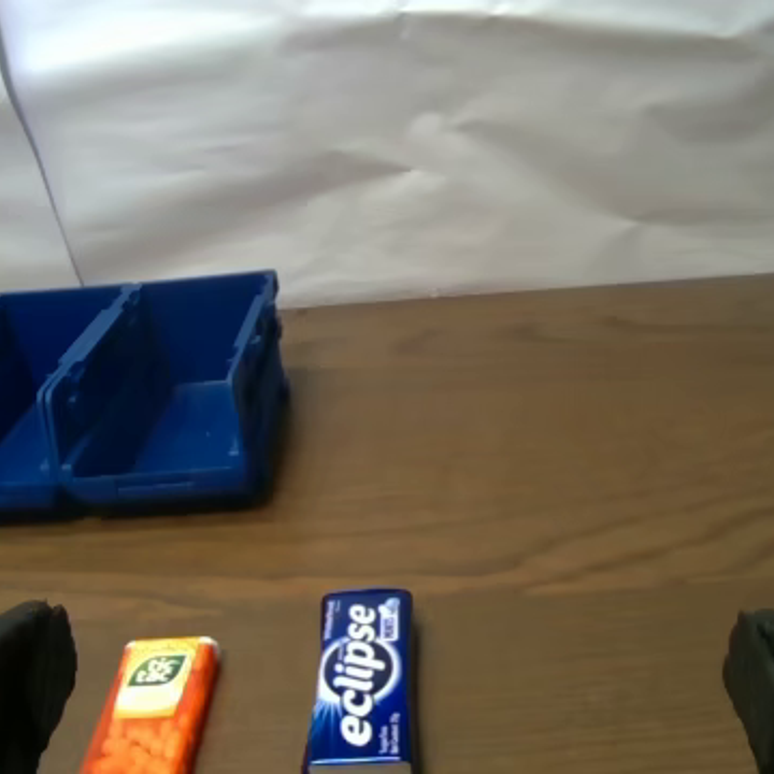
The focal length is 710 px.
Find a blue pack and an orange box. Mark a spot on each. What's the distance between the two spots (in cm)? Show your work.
Blue pack: at (360, 740), depth ≈ 24.3 cm
Orange box: at (145, 740), depth ≈ 25.3 cm
Difference in the image plane ≈ 7.9 cm
Depth difference = 25.3 − 24.3 = 1.0 cm
Distance = √(difference in the image plane² + depth difference²) = √(7.9² + 1.0²) = 8.0 cm
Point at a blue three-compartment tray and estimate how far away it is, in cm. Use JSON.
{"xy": [11, 400], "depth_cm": 47.3}
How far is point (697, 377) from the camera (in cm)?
47.6
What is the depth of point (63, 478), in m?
0.36
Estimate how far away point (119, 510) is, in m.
0.39
